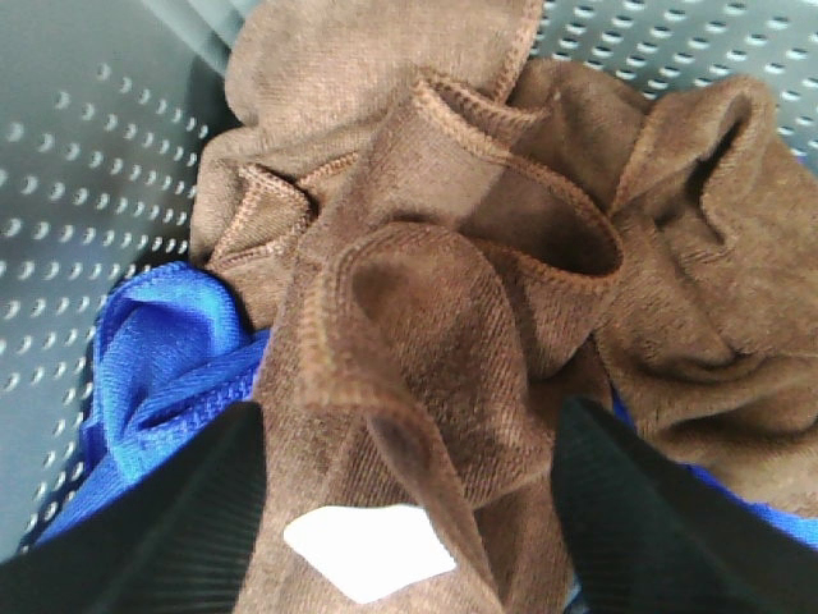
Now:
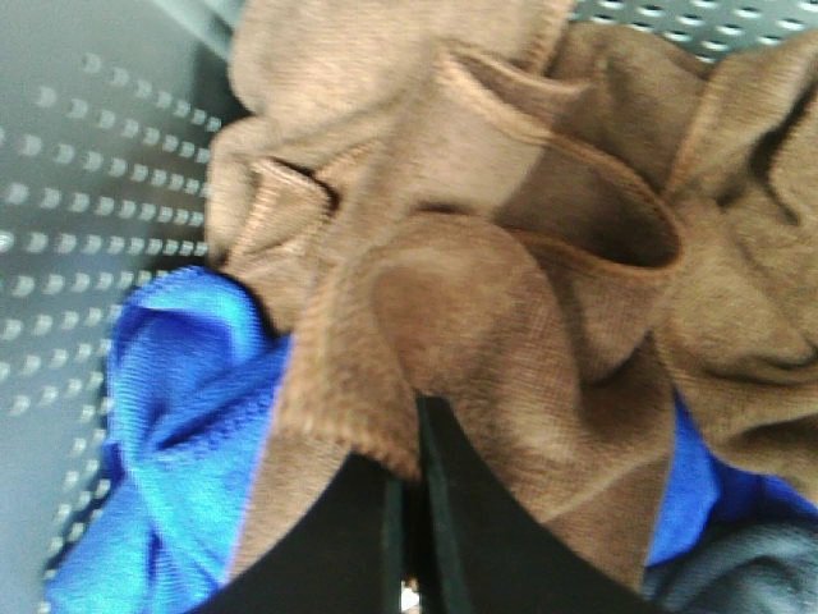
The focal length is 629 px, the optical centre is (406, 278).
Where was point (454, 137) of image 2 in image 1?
[426, 153]
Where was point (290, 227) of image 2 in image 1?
[271, 228]
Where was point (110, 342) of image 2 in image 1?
[97, 329]
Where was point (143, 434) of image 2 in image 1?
[124, 415]
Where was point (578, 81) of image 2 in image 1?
[536, 110]
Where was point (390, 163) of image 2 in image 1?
[368, 173]
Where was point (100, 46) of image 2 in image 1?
[110, 56]
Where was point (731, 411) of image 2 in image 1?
[660, 406]
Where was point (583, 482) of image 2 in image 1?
[528, 465]
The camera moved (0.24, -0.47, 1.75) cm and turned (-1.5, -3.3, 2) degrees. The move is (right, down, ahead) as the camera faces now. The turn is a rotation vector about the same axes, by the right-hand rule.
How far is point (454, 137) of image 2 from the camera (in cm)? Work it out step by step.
In image 1: (426, 153)
Lens distortion: small
Without the rotation = (426, 153) rotated by (1.5, 3.3, -2) degrees = (458, 134)
Shift in x = 458 − 454 = 4 px, too small to triangulate
Depth ≈ 14.1 cm
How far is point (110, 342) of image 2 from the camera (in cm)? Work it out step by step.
In image 1: (97, 329)
Lens distortion: small
Without the rotation = (97, 329) rotated by (1.5, 3.3, -2) degrees = (143, 321)
Shift in x = 143 − 110 = 33 px
Pixels from centre = 143 − 406 = -263 px
Depth = (focal length × move right − pixels from centre × move ahead) / shift = (629 × 0.24 − (-263) × 1.75) / 33 = (150.96 − (-460.25)) / 33 = 611.21 / 33 = 18.5 cm
